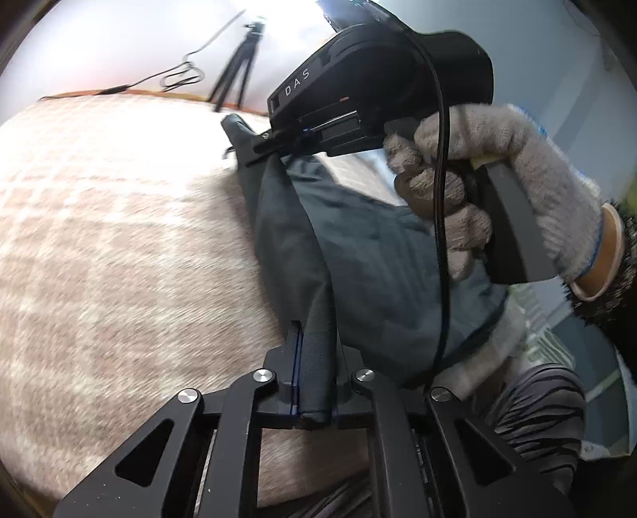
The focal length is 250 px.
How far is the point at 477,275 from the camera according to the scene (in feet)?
0.947

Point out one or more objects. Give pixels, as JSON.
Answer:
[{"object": "person", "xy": [537, 406]}]

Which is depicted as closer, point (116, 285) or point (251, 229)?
point (116, 285)

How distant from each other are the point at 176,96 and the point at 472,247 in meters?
0.529

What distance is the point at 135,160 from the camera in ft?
0.570

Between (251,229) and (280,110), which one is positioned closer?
(280,110)

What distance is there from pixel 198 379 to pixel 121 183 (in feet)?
0.555

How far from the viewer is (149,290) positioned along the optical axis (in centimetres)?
11.3

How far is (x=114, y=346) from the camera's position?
83mm

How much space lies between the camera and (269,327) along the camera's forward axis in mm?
138

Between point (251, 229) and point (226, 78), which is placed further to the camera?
point (226, 78)

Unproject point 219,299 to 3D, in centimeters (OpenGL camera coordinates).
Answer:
(-5.5, -2.1, -13.4)

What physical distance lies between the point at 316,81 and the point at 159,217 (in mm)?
137

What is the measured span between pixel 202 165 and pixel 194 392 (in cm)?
22.2

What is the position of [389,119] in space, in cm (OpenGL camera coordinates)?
(4.4, 8.5, -12.2)

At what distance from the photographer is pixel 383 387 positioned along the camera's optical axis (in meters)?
0.071

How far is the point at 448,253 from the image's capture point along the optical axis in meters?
0.110

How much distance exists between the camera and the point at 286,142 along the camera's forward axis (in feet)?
0.557
